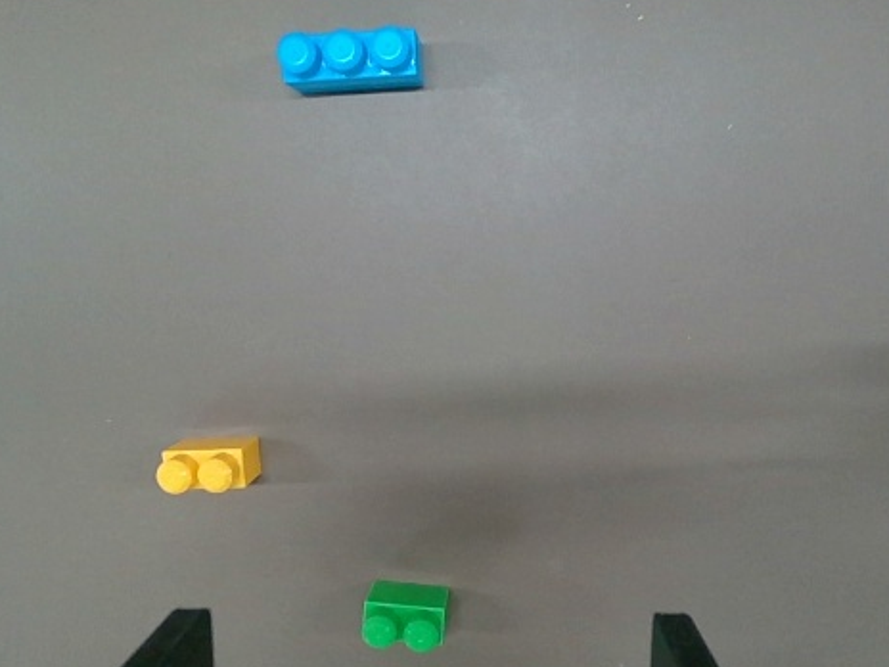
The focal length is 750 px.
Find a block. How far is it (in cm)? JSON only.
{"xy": [343, 60], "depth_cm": 49.5}
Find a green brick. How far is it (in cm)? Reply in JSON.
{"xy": [407, 612], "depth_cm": 56.8}
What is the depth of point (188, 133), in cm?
55.8
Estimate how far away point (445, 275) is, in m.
0.567
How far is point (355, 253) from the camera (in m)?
0.567
